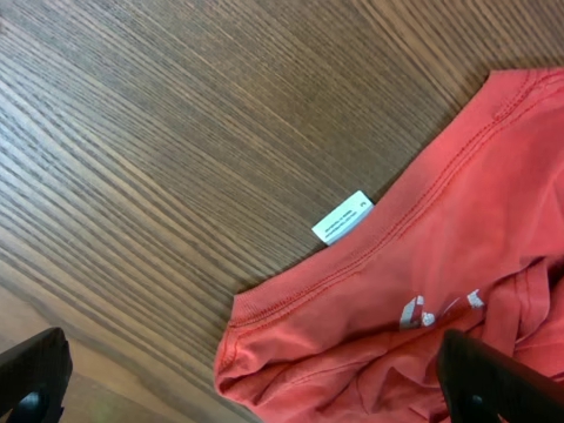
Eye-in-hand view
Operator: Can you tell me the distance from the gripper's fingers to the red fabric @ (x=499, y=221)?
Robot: About 167 millimetres
